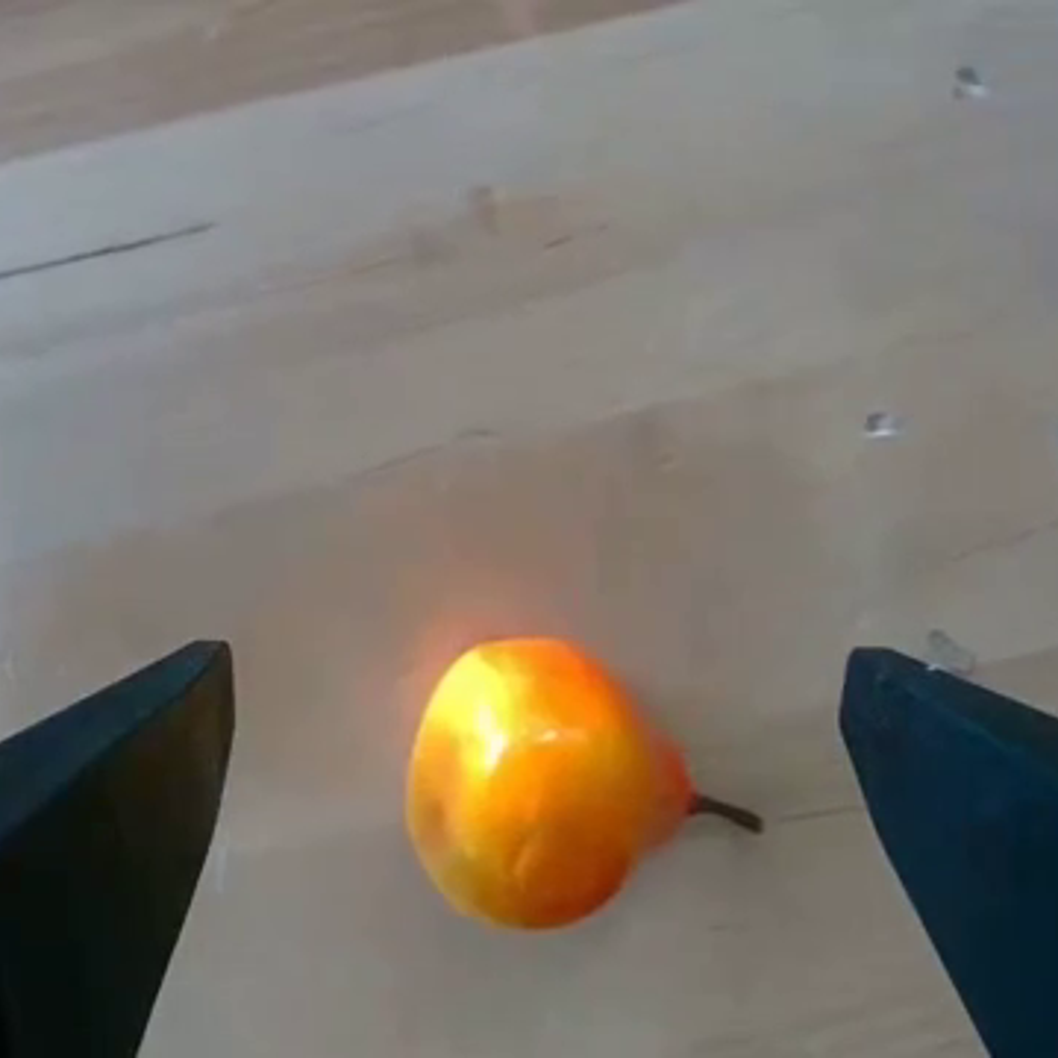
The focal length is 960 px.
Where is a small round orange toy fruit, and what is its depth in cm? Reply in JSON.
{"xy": [551, 794], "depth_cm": 9.7}
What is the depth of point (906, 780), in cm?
9.3
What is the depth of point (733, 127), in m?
0.109
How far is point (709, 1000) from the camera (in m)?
0.133
